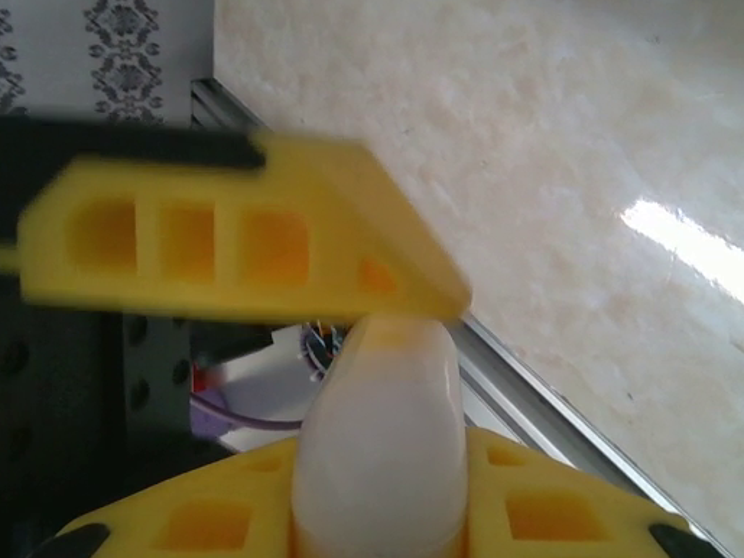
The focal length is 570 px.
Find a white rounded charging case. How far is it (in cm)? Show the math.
Location: (377, 431)
Endpoints: (296, 452), (467, 452)
Apparent span = 467 − 296 = 171 px
Physical span ≈ 2.1 cm
Distance = focal length × physical span ÷ apparent span = 570 × 2.1 ÷ 171 = 7.0 cm
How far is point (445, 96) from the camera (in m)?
0.32
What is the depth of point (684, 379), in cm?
23.8
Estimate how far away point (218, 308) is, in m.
0.08
